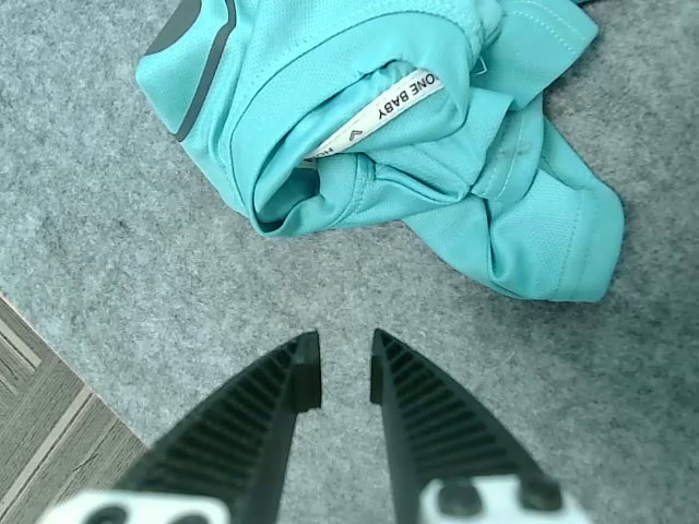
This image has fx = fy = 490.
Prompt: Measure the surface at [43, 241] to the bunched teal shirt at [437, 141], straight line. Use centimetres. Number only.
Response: 21.2

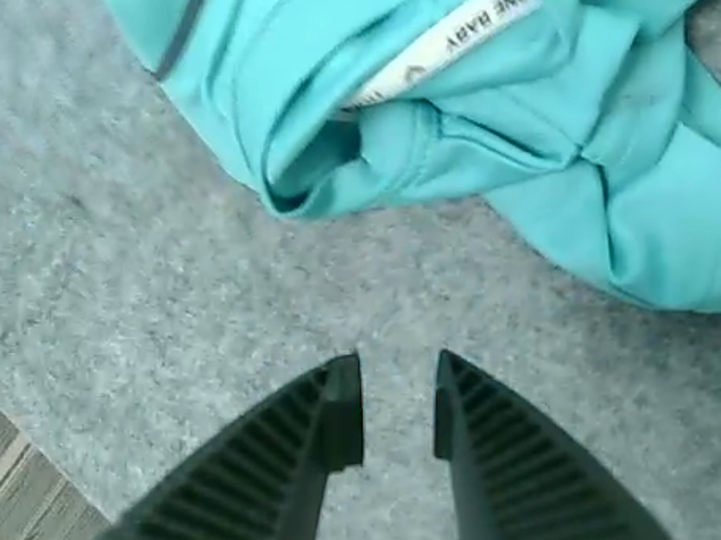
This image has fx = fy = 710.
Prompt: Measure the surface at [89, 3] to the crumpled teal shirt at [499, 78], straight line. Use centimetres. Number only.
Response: 15.7

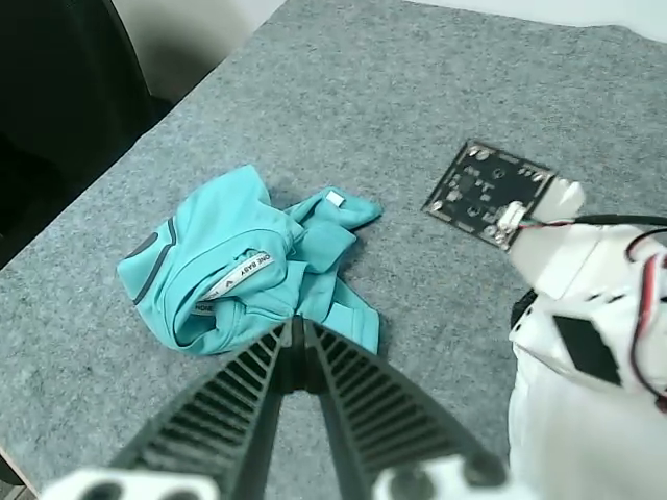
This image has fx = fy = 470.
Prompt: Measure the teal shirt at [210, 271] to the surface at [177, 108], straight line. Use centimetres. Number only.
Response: 26.6

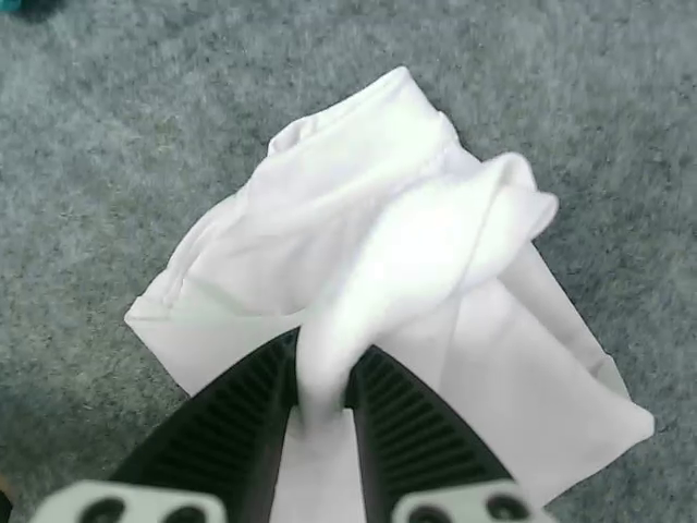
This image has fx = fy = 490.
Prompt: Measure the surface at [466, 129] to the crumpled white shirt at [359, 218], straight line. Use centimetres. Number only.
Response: 5.6

